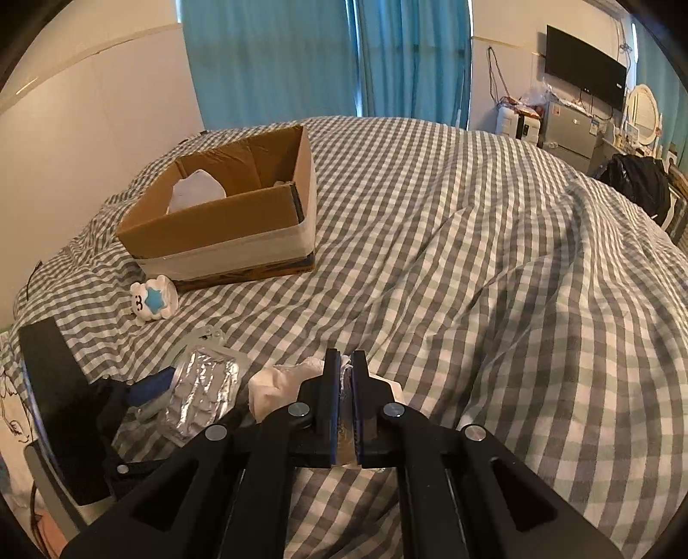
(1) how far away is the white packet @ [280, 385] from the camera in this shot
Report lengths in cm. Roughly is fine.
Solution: ~14 cm
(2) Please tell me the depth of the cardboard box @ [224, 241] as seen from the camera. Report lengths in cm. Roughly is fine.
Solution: ~24 cm
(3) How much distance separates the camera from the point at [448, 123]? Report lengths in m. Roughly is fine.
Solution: ~1.79 m
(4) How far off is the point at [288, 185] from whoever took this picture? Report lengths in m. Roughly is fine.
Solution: ~0.20 m
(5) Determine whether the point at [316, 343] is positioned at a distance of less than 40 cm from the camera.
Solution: Yes
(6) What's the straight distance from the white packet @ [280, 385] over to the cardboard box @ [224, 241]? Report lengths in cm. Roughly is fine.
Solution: ~16 cm
